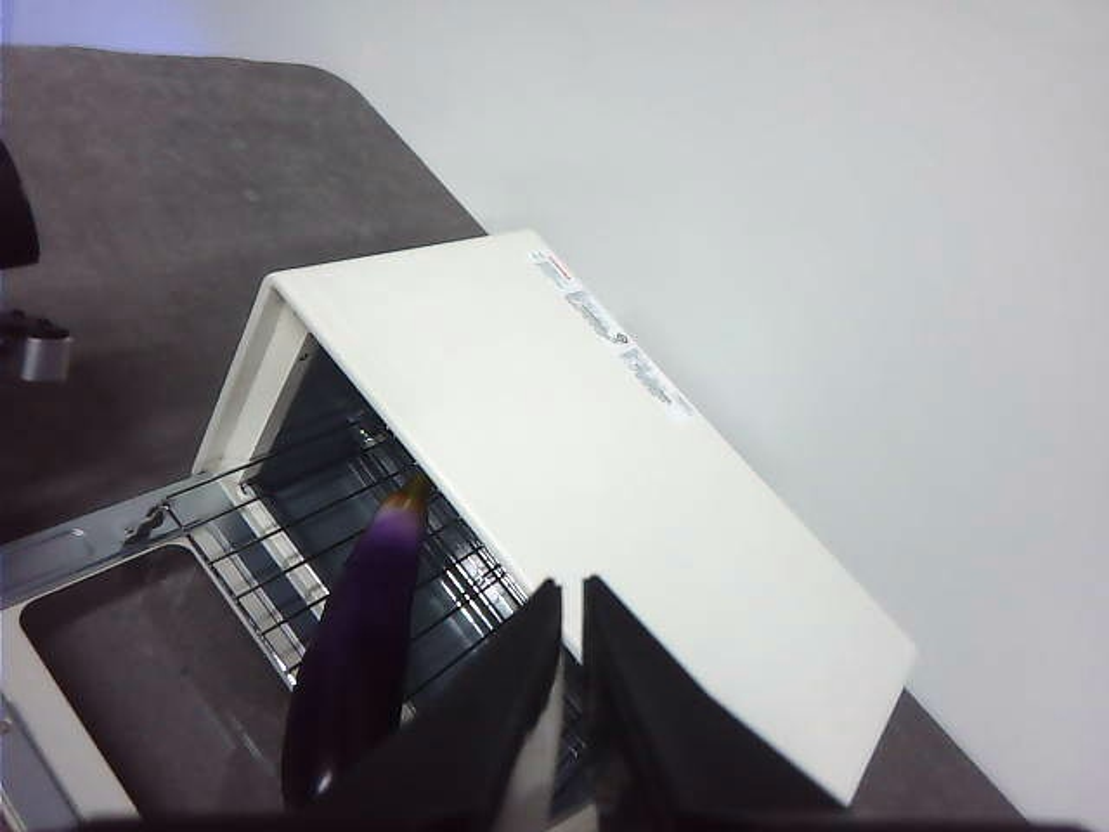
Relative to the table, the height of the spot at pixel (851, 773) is 20.3 centimetres.
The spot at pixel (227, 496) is 4.1 centimetres above the table.
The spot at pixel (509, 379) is 20.1 centimetres above the table.
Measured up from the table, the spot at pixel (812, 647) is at 20.3 centimetres.
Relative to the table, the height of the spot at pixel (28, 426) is 0.0 centimetres.
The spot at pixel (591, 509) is 20.2 centimetres above the table.
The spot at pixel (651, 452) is 20.2 centimetres above the table.
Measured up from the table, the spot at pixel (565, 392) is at 20.1 centimetres.
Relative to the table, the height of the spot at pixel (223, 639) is 0.0 centimetres.
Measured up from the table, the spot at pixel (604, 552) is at 20.2 centimetres.
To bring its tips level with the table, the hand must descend 36.6 centimetres.
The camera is 45.8 centimetres above the table.
